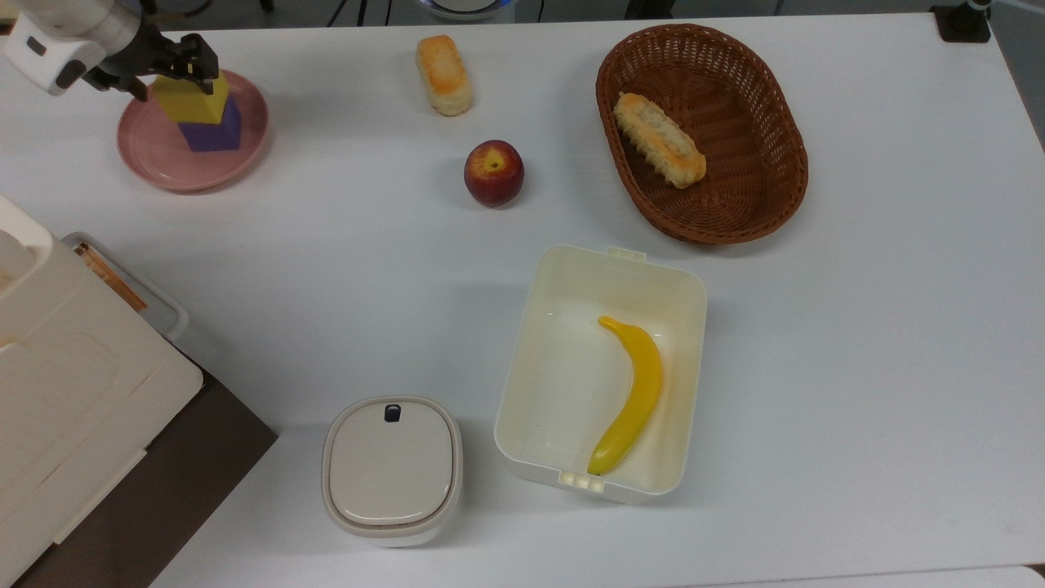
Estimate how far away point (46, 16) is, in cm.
63.6
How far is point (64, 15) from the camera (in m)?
0.641
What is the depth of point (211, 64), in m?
0.837
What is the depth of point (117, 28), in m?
0.689
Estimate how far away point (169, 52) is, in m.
0.786
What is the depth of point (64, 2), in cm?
62.1
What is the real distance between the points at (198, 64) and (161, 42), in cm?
4.6
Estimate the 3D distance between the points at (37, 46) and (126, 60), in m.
0.078
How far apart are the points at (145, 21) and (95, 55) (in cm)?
7.2
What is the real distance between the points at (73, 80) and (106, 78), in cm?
14.8
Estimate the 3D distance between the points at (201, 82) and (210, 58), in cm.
4.5
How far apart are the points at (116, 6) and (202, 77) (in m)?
0.172
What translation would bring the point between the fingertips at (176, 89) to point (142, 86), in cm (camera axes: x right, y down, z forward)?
-3.8, -0.1, -0.7
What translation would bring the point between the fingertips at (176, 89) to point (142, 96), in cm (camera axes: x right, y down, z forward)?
-3.6, 1.2, -1.0
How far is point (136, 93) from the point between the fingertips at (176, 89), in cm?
4.5
